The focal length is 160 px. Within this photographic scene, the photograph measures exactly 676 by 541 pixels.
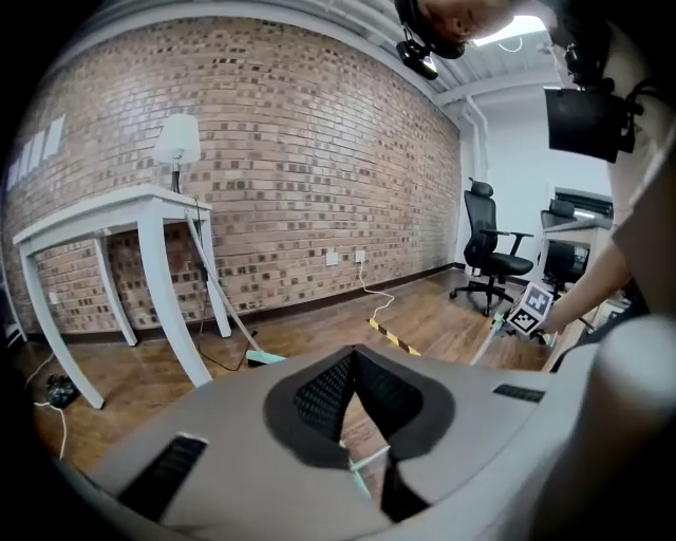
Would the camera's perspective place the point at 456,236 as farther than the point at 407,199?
Yes

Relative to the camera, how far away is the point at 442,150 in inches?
59.50

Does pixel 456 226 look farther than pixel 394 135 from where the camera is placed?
Yes

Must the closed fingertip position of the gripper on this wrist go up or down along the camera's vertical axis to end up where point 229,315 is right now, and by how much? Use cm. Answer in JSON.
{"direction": "down", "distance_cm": 24.2}

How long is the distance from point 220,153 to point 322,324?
1153mm

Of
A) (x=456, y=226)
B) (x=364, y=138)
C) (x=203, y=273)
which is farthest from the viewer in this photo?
(x=456, y=226)

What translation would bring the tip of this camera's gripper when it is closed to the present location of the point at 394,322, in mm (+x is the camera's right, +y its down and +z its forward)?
(317, 313, 880)

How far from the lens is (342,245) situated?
3.731 ft

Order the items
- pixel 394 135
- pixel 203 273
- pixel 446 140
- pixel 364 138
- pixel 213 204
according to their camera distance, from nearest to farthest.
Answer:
1. pixel 203 273
2. pixel 213 204
3. pixel 364 138
4. pixel 394 135
5. pixel 446 140

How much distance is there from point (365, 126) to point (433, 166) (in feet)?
3.207

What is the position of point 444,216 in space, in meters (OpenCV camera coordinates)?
(1.260, -0.650, 1.788)

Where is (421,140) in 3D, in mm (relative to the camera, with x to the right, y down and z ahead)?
(801, -1325, 1301)

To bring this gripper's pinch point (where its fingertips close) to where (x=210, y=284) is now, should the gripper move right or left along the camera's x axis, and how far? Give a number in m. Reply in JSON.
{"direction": "left", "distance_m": 0.707}

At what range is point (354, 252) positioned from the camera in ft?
3.950

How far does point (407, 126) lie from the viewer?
116.3cm

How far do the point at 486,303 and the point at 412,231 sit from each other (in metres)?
0.983

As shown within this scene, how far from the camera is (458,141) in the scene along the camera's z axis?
5.569ft

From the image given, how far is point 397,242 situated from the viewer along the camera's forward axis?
1.431 meters

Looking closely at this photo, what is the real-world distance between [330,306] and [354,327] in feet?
0.956

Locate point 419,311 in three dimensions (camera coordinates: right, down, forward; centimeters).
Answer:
(56.2, 33.1, 111.0)

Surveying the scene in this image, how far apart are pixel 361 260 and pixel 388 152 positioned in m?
0.939

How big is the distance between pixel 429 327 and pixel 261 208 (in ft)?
4.082

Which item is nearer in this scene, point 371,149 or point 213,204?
point 213,204

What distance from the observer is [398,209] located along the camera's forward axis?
1.346m

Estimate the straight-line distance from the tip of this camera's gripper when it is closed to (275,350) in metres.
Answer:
0.807

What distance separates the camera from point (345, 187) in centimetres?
103.9

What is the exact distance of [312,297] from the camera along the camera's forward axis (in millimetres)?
1104
